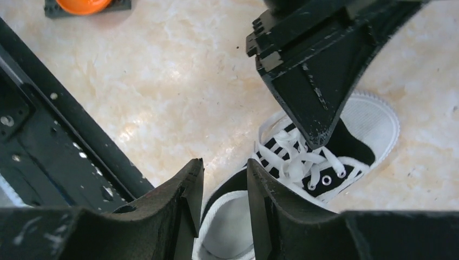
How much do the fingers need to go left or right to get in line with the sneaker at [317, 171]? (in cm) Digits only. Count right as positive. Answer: 8.5
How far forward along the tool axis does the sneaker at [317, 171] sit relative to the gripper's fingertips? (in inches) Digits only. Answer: 1.1
